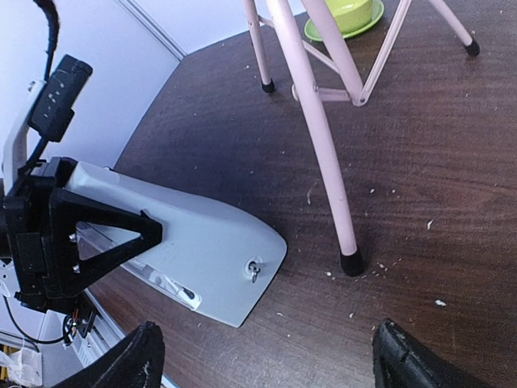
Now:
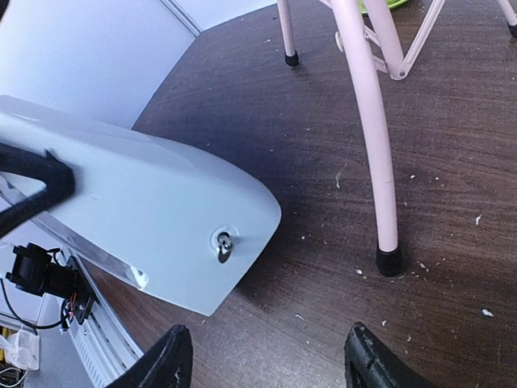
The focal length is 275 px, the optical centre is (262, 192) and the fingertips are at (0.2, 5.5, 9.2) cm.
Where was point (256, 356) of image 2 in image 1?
[246, 350]
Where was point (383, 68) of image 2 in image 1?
[345, 97]
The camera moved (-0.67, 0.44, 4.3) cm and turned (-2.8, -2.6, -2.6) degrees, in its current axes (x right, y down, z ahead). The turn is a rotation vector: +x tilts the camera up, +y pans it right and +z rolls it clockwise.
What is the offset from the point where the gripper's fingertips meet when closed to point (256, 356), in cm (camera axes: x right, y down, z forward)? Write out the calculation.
Same point in image 1: (246, 350)
Lens distortion: significant, but it mostly cancels in the depth
Corrected for the turn = (246, 350) rotated by (2.8, 2.6, 2.6) degrees = (252, 332)
Shift in y = 332 - 356 = -24 px
Pixels from centre = 332 - 192 = 140 px
Depth = (focal length × move down - pixels from centre × move ahead) / shift = (275 × 0.44 - 140 × 4.3) / (-24) = (121 - 602) / (-24) = -481 / (-24) = 20.0 cm
Right of the camera ≈ -0.5 cm
Down from the camera ≈ 13.6 cm
From the fingertips = (right, down, depth) - fingertips = (-0.5, 13.6, 20.0) - (0.2, 5.5, 9.2) = (-0.7, 8.1, 10.8) cm
Between the fingers? no
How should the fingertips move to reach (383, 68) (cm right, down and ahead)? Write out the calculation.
Same point in image 1: (345, 97)
Lens distortion: too large to triangulate
Depth ≈ 21.1 cm
Right of the camera ≈ 10.8 cm
Down from the camera ≈ -11.0 cm
From the fingertips = (right, down, depth) - fingertips = (10.8, -11.0, 21.1) - (0.2, 5.5, 9.2) = (10.6, -16.5, 11.9) cm
Between the fingers? no
